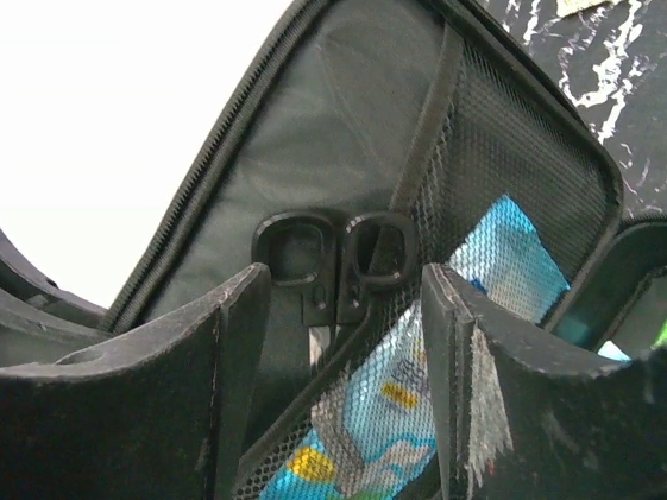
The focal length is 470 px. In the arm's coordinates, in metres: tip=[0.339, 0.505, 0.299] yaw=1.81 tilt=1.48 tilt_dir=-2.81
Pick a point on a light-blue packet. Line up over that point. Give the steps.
Light-blue packet: pixel (367, 445)
Going straight down, the gripper lands at: (628, 393)
Gap right in the image ≈ -0.073 m
Gap up in the image ≈ -0.039 m
Image right, in the arm's axes = (cos(yaw), sin(yaw)) = (cos(1.81), sin(1.81)) = (-0.237, 0.972)
Image up, in the arm's axes = (-sin(yaw), cos(yaw)) = (-0.972, -0.237)
Move = gap right * image right + gap up * image up = -0.073 * (-0.237, 0.972) + (-0.039) * (-0.972, -0.237) = (0.055, -0.062) m
Target = tip + move = (0.339, 0.505) + (0.055, -0.062) = (0.394, 0.443) m
Length of the move = sqrt(0.055^2 + (-0.062)^2) = 0.083 m
Lined up before moving (within 0.02 m)? 0.083 >= 0.02, so no
